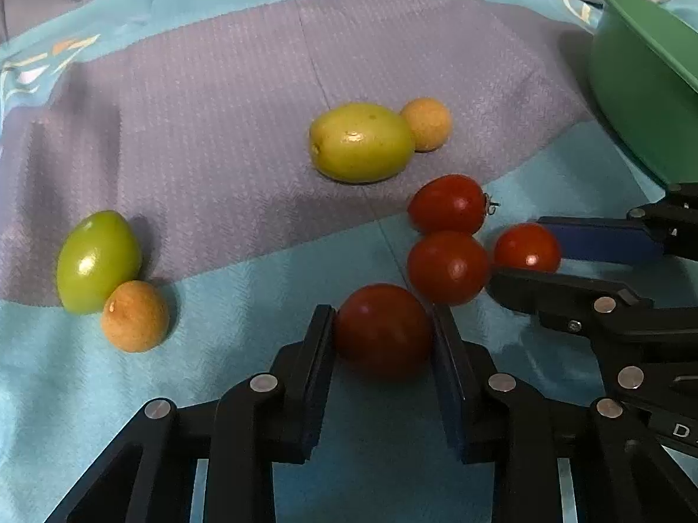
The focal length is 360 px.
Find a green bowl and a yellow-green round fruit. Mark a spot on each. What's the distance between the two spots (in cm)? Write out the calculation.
Green bowl: pixel (673, 98), depth ≈ 14.5 cm
Yellow-green round fruit: pixel (359, 142), depth ≈ 14.3 cm
Gap in the image plane ≈ 17.3 cm
Depth gap = 14.5 − 14.3 = 0.2 cm
Distance = √(gap in the image plane² + depth gap²) = √(17.3² + 0.2²) = 17.3 cm
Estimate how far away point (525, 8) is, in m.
0.277
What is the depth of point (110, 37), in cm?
21.7
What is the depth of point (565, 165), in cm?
15.8
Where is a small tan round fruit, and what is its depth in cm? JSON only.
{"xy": [136, 318], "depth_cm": 9.9}
